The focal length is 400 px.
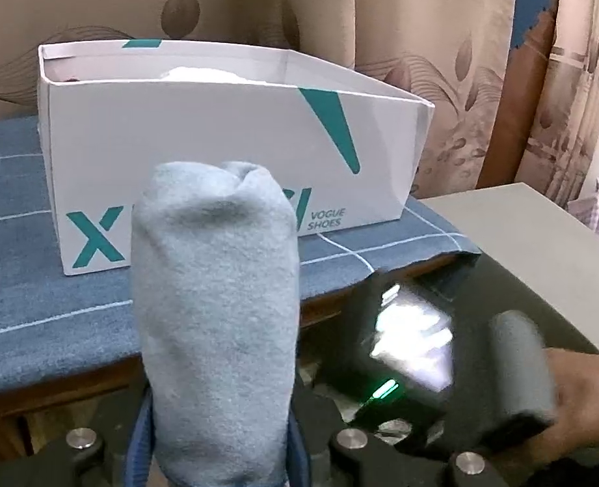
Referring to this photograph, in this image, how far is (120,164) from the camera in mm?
190

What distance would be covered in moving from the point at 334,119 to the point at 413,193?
517 millimetres

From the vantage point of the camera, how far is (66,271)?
0.202 metres

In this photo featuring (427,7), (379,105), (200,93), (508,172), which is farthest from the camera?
(508,172)

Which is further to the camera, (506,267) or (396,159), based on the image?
(506,267)

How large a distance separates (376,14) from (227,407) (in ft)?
1.944

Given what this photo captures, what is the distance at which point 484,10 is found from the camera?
609mm

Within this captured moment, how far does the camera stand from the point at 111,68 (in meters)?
0.343

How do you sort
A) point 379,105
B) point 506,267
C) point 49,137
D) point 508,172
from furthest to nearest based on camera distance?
point 508,172 → point 506,267 → point 379,105 → point 49,137

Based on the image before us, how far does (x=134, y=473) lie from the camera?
6.6cm

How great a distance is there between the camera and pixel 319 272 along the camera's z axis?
0.256 metres

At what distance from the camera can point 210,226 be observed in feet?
0.281

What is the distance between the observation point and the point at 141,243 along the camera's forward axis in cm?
8.6

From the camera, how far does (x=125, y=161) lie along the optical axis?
19.0cm

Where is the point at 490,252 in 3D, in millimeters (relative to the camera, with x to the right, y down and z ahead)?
(232, 9, 443)

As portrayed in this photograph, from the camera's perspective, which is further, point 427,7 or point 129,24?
point 427,7

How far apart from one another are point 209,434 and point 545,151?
170.4 cm

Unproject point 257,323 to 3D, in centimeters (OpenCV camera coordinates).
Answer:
(-0.9, 1.8, 8.6)

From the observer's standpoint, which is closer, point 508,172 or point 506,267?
point 506,267

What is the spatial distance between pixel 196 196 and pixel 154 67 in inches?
14.03

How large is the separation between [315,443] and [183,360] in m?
0.035

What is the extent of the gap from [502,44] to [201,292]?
0.898 meters

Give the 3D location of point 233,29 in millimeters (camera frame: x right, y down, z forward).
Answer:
(-81, -309, 512)
